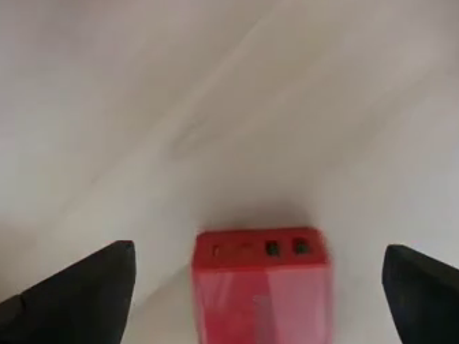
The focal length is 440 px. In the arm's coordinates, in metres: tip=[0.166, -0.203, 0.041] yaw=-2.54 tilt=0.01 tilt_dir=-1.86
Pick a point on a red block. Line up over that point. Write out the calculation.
Red block: pixel (261, 268)
Going straight down, the gripper lands at: (243, 187)
Error right in the picture ≈ 0.005 m
Error up in the picture ≈ -0.018 m
Picture right, in the arm's axes = (cos(yaw), sin(yaw)) = (cos(-2.54), sin(-2.54)) = (-0.824, -0.566)
Picture up, in the arm's axes = (-sin(yaw), cos(yaw)) = (0.566, -0.824)
Move = error right × picture right + error up × picture up = 0.005 × (-0.824, -0.566) + (-0.018) × (0.566, -0.824) = (-0.014, 0.012) m
Goal = tip + move = (0.166, -0.203) + (-0.014, 0.012) = (0.152, -0.191) m
Distance to move = √((-0.014)² + 0.012²) = 0.018 m
Lined up before the move (within 0.02 m)? 0.018 < 0.02, so yes
